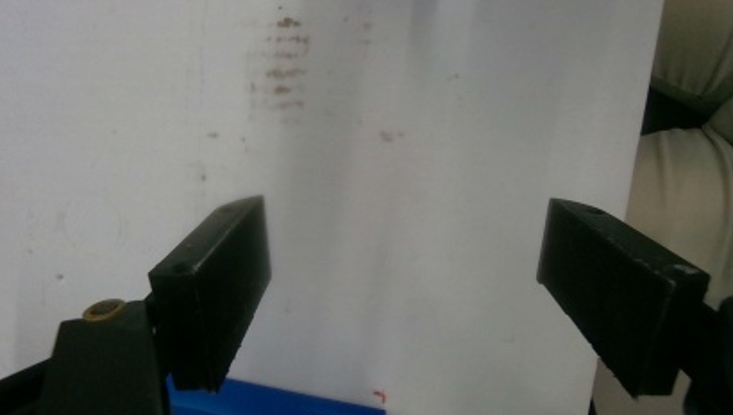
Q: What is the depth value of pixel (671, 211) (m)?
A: Estimated at 0.357 m.
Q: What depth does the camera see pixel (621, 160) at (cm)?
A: Estimated at 25.0 cm.
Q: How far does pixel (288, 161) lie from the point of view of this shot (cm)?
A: Looks like 27.6 cm.
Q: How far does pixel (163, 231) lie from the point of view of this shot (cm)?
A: It's 29.3 cm away.
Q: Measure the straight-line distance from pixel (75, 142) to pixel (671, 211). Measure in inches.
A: My estimate is 20.1 in.
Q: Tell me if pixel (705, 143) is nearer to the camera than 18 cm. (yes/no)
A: no
